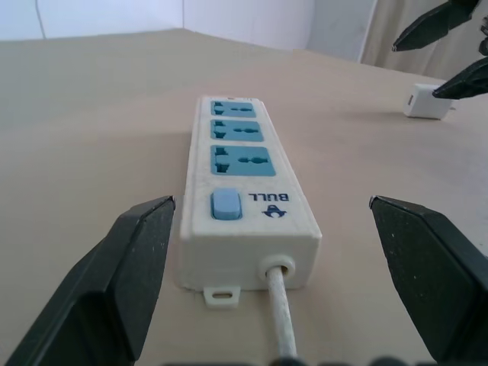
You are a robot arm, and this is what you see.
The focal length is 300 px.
A grasp on the power strip requires a jaw opening of about 58 millimetres.
Between the power strip and the white charger, the more distant from the lens is the white charger.
